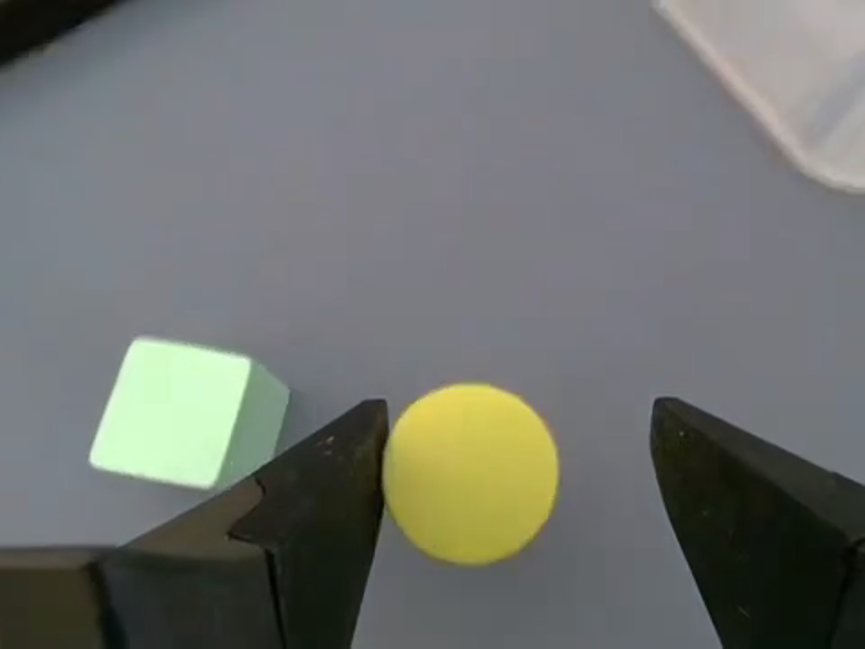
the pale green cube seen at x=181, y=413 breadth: 3.8 cm
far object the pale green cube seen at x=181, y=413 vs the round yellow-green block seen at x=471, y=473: The pale green cube
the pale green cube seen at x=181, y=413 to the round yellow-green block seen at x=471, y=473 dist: 7.6 cm
